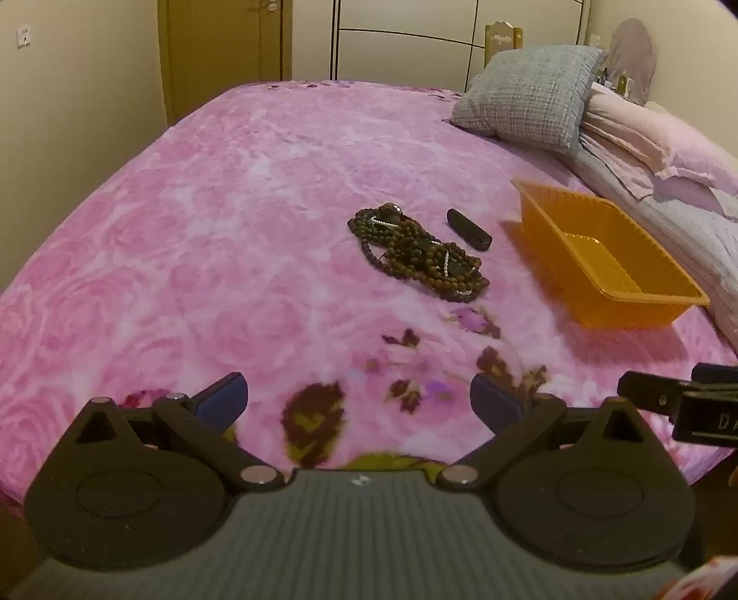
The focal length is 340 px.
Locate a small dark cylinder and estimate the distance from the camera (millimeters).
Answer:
[469,229], 410 millimeters

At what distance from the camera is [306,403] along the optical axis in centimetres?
21.7

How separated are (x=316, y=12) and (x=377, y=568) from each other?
2.323 metres

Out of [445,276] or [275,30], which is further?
[275,30]

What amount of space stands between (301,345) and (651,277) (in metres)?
0.454

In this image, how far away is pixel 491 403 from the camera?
116mm

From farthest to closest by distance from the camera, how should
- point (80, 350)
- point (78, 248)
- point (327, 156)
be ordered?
point (327, 156), point (78, 248), point (80, 350)

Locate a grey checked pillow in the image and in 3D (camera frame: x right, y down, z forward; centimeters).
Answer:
[531,95], at (39.3, -45.6, 63.0)

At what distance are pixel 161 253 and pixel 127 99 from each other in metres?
1.890

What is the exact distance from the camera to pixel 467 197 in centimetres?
51.3

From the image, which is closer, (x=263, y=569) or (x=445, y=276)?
(x=263, y=569)

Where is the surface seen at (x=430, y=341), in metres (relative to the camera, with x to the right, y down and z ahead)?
(0.056, 0.040, 0.271)

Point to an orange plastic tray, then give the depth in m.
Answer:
(614, 305), 0.261 m

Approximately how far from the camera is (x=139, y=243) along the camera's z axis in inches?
13.01

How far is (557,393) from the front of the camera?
23.6cm

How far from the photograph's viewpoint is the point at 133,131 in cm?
154.6

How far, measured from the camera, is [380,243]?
1.238 feet

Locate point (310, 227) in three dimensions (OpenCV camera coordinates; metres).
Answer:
(-0.060, -0.076, 0.395)

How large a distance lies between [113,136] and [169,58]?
0.718m

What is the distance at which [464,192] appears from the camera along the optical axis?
52.7cm

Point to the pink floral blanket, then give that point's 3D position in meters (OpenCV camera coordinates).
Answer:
[208,240], at (-0.168, -0.057, 0.349)
